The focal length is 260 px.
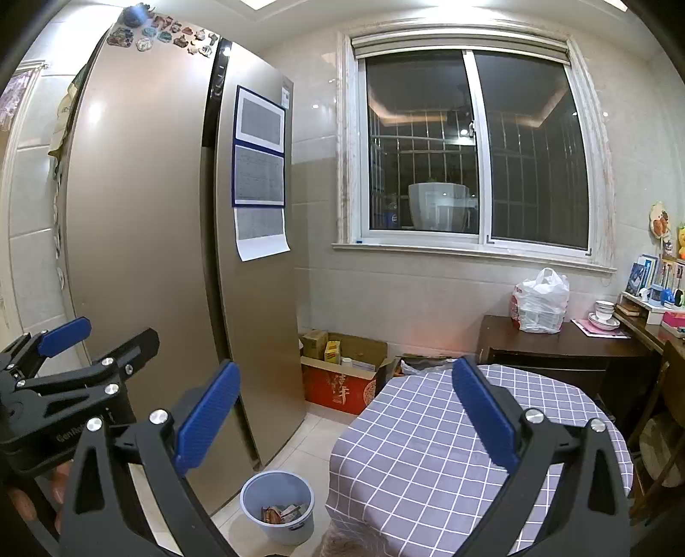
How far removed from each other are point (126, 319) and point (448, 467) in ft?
2.37

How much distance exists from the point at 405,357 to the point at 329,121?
1366 millimetres

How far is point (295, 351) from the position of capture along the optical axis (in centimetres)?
121.0

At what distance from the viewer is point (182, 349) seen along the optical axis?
627 millimetres

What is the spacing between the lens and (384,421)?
1.470 ft

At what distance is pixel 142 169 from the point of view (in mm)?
446

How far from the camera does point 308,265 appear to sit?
156.7cm

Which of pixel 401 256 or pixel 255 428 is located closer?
pixel 255 428

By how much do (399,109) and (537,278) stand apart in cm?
117.3

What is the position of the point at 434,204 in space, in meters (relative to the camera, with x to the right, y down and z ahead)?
(0.496, -0.461, 1.359)

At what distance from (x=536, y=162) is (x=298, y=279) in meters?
1.57

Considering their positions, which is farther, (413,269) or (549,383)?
(413,269)

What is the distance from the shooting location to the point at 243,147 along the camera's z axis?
749 millimetres

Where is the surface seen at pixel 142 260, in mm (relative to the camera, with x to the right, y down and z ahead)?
(-489, -63, 495)

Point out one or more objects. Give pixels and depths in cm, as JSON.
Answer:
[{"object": "purple checked cloth", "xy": [428, 445], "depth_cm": 37.5}, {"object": "dark sideboard", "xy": [565, 347], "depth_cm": 75.4}, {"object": "white plastic bag", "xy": [540, 302], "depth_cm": 88.6}]

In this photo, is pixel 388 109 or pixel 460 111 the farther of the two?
pixel 388 109

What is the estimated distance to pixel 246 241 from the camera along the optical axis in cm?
83.6

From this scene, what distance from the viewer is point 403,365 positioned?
122.0cm
